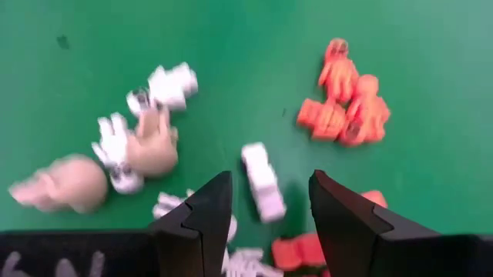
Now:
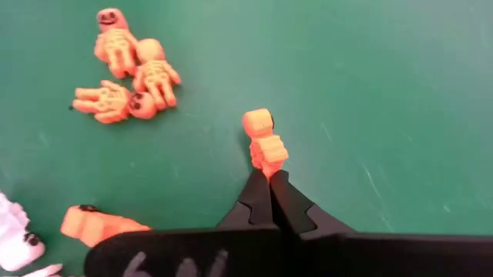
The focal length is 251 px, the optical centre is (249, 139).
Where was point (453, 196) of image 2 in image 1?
out of view
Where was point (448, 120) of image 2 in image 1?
out of view
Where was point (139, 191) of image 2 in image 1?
hidden
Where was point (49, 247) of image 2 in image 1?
hidden
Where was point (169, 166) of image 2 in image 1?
hidden
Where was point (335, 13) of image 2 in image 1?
out of view
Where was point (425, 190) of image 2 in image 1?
out of view
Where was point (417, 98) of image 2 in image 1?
out of view
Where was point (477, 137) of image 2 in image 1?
out of view
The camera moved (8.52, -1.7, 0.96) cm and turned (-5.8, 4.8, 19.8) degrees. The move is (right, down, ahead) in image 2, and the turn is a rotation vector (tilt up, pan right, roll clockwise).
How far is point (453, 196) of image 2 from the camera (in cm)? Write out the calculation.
In image 1: out of view, so can't triangulate
Estimated depth ~ 14.0 cm
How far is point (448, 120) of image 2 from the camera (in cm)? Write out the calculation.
In image 1: out of view, so can't triangulate
Estimated depth ~ 15.5 cm
